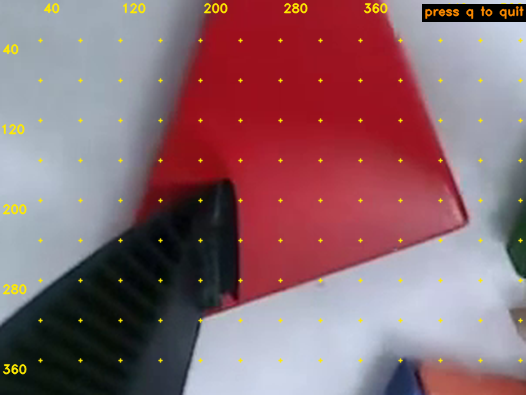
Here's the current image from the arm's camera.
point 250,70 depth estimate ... 13.0 centimeters
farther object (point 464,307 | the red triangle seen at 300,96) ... point 464,307
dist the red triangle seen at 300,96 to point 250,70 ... 1.0 centimeters
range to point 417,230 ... 14.6 centimeters
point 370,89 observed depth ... 13.2 centimeters
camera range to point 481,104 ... 13.8 centimeters
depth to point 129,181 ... 14.6 centimeters
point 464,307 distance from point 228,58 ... 7.2 centimeters
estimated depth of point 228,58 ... 12.9 centimeters
